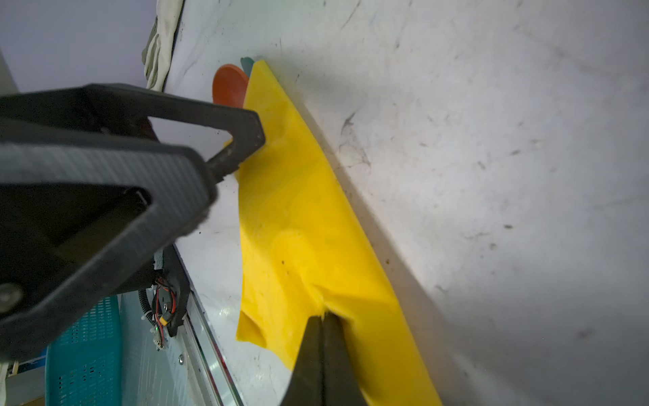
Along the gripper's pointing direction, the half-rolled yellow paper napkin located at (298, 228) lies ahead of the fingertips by 2 cm.
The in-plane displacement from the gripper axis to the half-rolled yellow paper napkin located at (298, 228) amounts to 1 cm to the left and 3 cm up.
